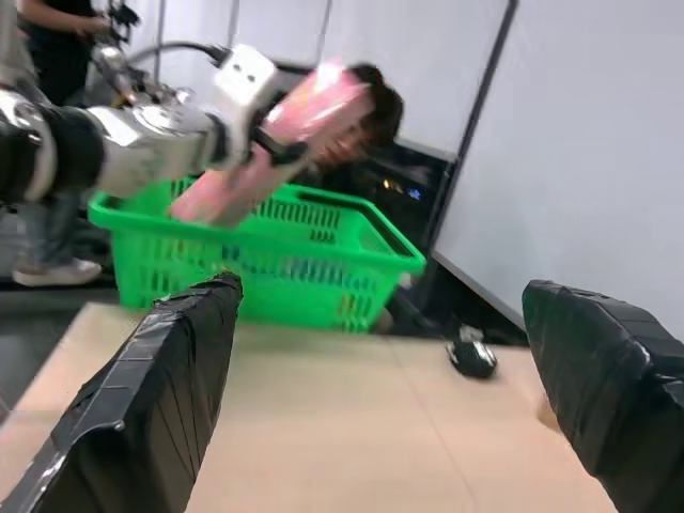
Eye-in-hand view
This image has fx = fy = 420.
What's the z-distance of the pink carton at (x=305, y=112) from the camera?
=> 48.8 centimeters.
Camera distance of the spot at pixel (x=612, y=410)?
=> 6.8 centimeters.
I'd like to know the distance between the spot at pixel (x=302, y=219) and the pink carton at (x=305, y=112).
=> 30.9 centimeters.
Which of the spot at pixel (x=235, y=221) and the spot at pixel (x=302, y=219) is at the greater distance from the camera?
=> The spot at pixel (x=302, y=219).
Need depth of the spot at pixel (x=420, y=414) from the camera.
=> 46.5 centimeters.
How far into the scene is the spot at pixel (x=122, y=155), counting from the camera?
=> 30.7 centimeters.
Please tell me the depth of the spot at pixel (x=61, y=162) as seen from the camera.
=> 27.5 centimeters.
